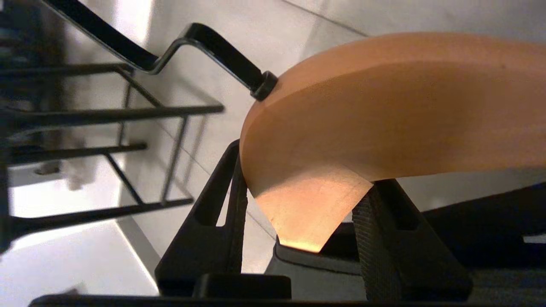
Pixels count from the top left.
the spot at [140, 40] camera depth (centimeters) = 112.7
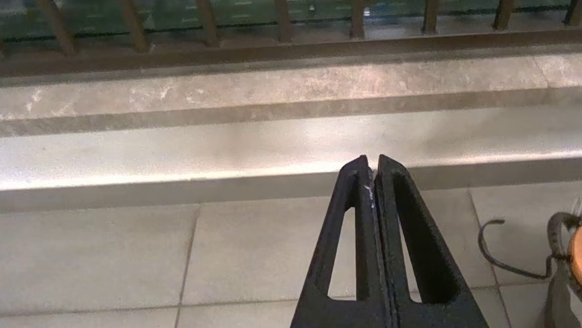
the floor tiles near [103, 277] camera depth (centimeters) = 87.2
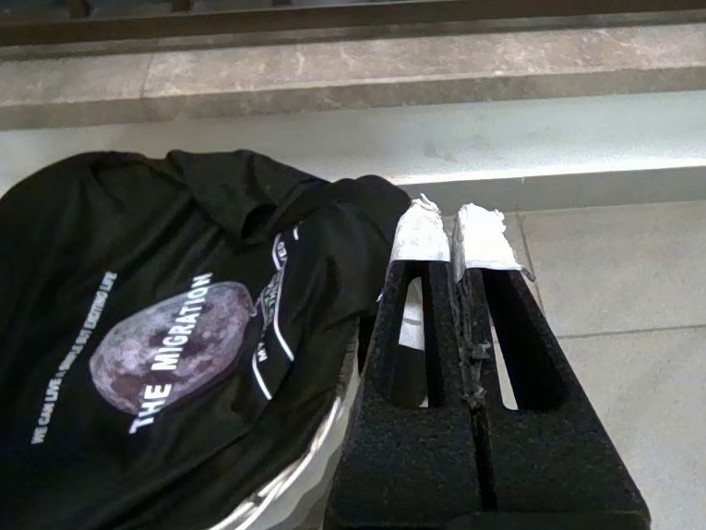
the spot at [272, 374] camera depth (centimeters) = 38.8
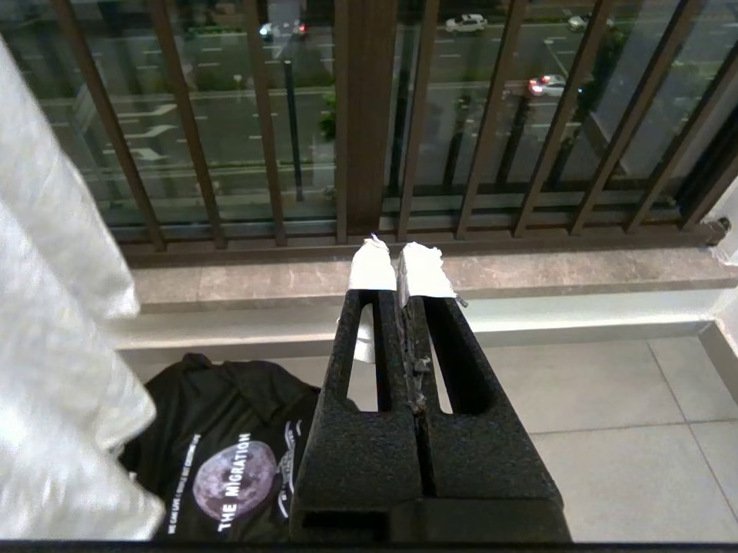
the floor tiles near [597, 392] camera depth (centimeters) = 117.8
